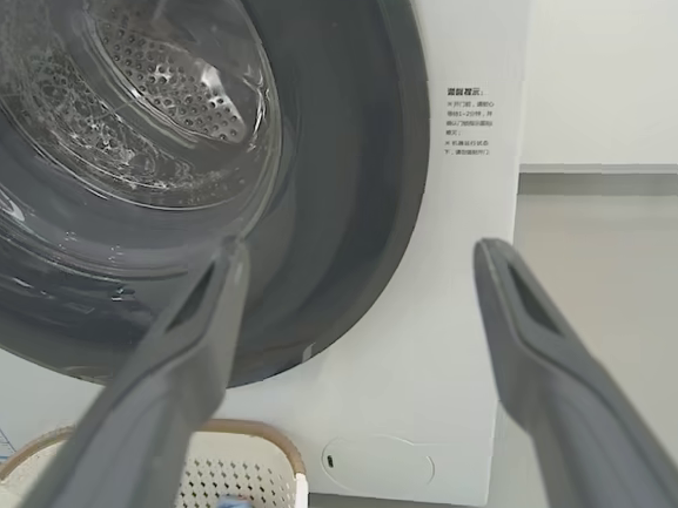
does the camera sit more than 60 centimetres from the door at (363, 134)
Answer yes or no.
no
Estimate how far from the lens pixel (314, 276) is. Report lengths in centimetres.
Depth: 39.7 centimetres.
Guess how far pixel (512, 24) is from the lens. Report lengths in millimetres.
325 millimetres from the camera.
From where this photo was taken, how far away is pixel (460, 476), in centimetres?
56.1 centimetres.
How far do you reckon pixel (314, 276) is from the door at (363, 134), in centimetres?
About 11.1 centimetres apart.
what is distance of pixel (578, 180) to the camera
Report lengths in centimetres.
About 117.6 centimetres from the camera.
